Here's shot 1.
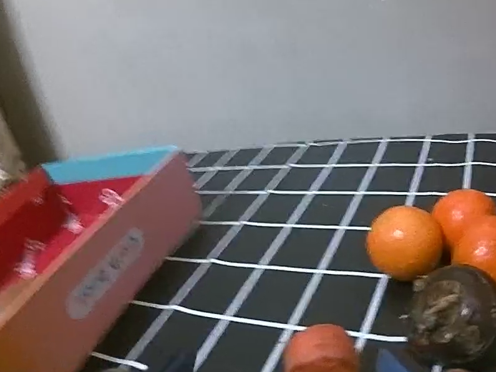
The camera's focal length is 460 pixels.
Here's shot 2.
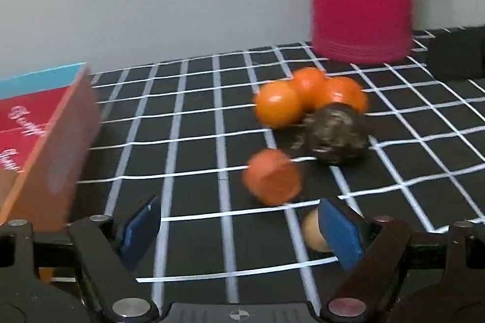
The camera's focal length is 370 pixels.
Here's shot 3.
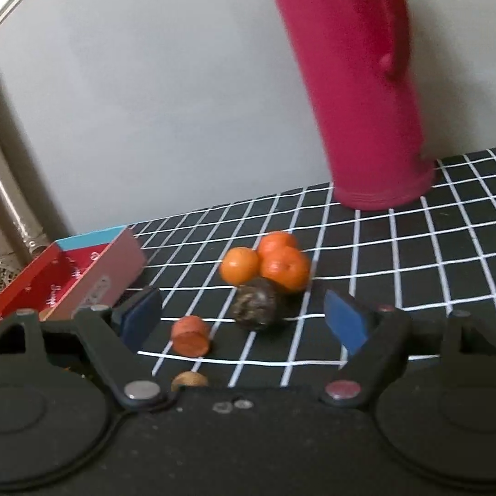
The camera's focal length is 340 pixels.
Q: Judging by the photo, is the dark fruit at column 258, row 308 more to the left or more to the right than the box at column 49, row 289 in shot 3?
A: Right
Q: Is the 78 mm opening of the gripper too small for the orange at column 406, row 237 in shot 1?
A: No
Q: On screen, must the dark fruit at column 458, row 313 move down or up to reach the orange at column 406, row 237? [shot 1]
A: Up
